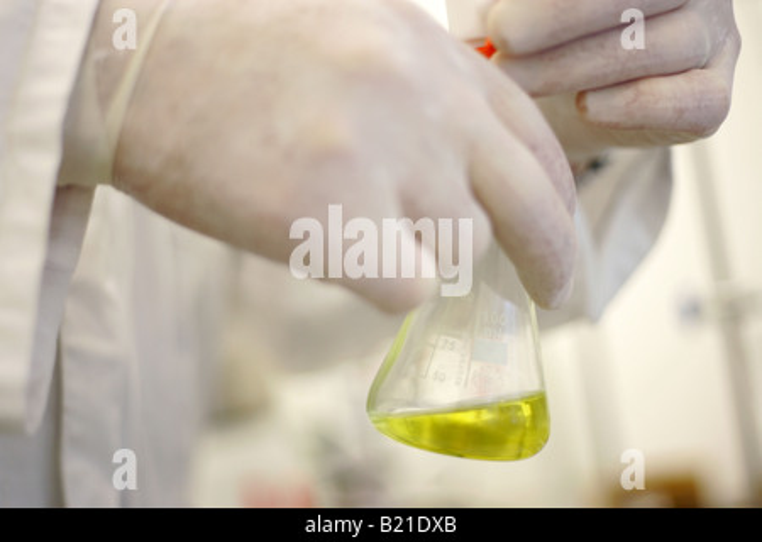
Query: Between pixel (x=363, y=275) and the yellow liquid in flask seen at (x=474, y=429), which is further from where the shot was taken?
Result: the yellow liquid in flask seen at (x=474, y=429)
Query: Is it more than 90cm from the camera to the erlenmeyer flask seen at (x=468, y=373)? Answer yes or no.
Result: no
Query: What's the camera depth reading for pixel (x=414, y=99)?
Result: approx. 36.6cm
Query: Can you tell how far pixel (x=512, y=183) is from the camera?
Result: approx. 37.5cm
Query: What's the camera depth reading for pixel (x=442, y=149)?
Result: approx. 37.0cm
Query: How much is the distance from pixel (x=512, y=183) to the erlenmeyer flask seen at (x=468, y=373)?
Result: approx. 9.4cm
